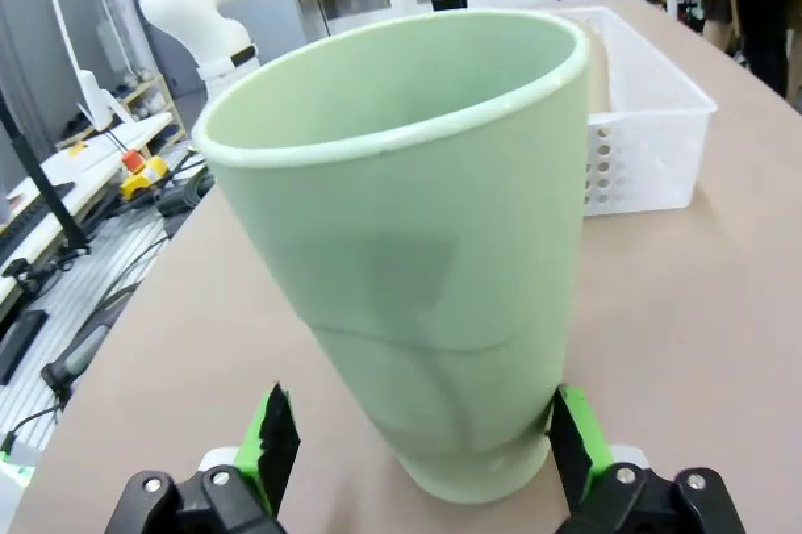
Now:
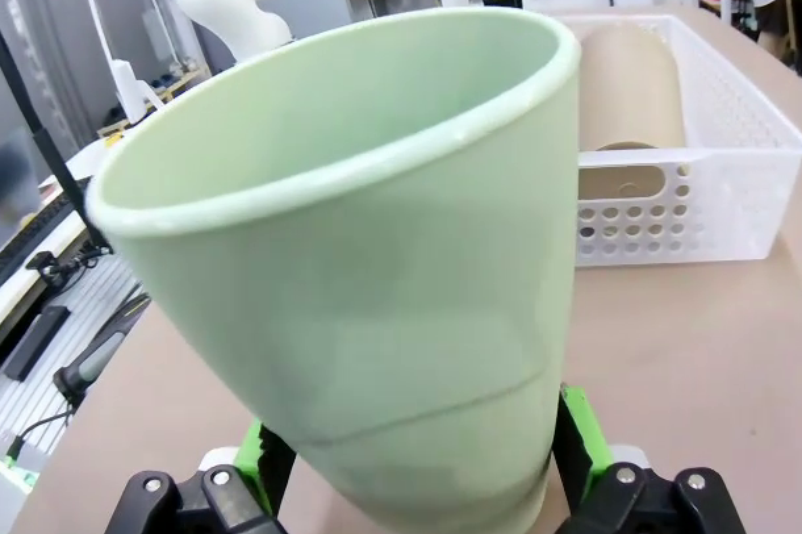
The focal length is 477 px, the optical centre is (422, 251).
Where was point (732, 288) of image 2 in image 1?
[657, 232]
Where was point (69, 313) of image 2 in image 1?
[47, 316]
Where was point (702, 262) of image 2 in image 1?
[630, 213]
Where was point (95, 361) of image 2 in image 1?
[81, 353]
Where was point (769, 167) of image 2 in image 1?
[678, 126]
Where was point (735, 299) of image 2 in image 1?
[659, 240]
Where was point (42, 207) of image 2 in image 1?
[13, 216]
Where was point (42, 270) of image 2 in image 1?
[18, 276]
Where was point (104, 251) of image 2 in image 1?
[81, 253]
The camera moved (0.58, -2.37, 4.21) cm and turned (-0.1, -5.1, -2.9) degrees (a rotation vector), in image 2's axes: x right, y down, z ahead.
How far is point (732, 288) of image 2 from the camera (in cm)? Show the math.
Same point in image 1: (657, 232)
Lens distortion: too large to triangulate
Depth by eye ≈ 21.0 cm
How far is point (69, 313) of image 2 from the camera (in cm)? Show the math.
Same point in image 1: (47, 316)
Lens distortion: too large to triangulate
Depth by eye ≈ 60.5 cm
